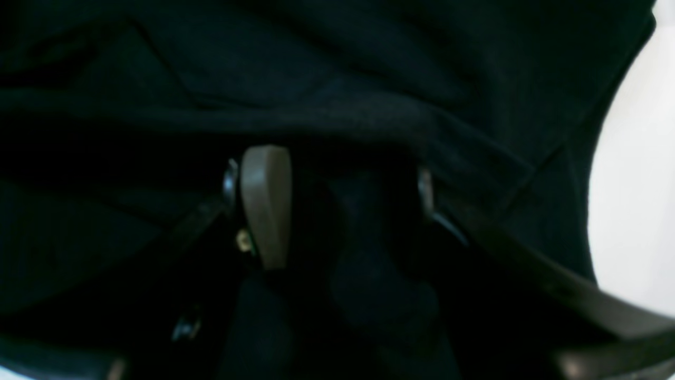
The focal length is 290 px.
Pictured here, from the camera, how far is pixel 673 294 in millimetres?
121

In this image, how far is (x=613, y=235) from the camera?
0.12 metres

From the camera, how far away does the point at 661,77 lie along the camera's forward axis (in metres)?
0.12

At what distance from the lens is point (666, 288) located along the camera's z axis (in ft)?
0.40

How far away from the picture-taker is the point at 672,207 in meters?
0.12

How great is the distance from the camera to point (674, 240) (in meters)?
0.12
